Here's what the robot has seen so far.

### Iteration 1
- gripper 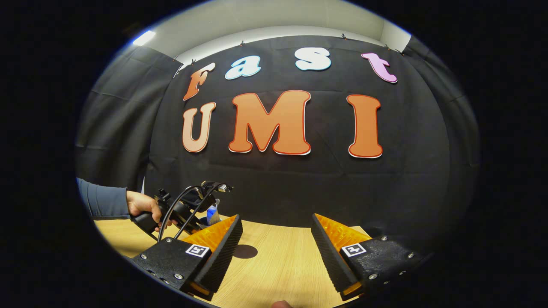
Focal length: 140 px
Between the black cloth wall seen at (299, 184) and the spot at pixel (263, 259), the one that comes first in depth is the spot at pixel (263, 259).
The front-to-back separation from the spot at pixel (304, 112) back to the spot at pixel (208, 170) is 13.8 centimetres.

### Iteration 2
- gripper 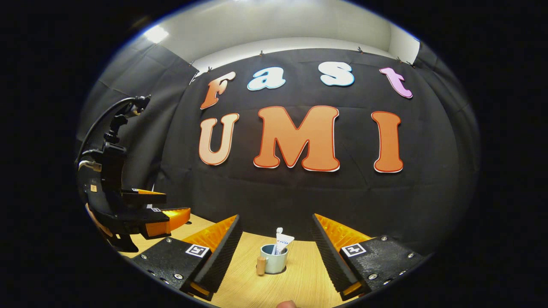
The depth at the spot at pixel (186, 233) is 39.9 centimetres.
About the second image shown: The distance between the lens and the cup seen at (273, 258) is 28.2 centimetres.
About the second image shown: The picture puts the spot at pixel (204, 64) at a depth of 91.1 centimetres.
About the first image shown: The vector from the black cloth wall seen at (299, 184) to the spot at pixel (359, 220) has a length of 33.0 centimetres.
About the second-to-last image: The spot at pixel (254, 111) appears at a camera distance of 54.4 centimetres.
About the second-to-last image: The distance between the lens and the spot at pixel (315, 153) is 48.4 centimetres.
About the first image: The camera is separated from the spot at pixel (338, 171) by 46.3 centimetres.
